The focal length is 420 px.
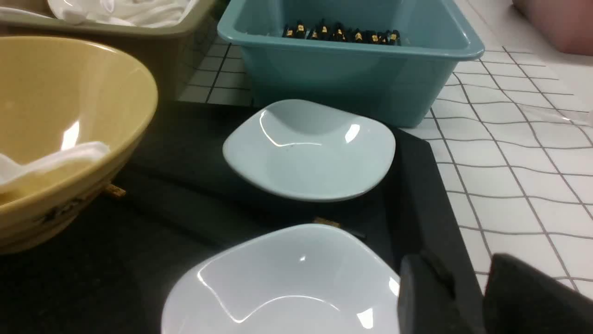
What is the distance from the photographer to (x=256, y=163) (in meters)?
0.34

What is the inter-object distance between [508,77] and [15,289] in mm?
553

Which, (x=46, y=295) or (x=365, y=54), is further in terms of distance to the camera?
(x=365, y=54)

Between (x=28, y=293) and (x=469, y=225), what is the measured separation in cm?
30.3

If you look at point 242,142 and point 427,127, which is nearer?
point 242,142

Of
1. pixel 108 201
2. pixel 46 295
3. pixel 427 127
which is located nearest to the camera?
pixel 46 295

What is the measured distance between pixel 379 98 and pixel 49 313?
1.011 feet

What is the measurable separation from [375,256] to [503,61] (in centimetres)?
44.0

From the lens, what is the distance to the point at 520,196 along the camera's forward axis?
0.35 m

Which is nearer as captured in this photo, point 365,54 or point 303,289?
point 303,289

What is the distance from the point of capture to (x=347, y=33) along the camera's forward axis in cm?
60.0

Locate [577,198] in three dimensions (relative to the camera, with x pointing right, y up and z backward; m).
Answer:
(0.229, -0.020, -0.355)

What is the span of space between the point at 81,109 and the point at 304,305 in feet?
0.74

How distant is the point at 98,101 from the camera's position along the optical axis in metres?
0.32

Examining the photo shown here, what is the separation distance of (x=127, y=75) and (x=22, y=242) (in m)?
0.13

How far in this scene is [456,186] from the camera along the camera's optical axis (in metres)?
0.36

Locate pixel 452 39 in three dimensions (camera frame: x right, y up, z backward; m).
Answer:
(0.140, 0.129, -0.403)

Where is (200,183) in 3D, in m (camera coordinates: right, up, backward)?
(-0.085, -0.008, -0.342)

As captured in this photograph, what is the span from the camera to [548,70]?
56.0cm

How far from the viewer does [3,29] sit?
38.1 centimetres

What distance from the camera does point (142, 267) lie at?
0.903 ft

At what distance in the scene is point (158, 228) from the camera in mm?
302

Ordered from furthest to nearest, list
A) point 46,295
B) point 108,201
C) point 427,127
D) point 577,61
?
point 577,61, point 427,127, point 108,201, point 46,295
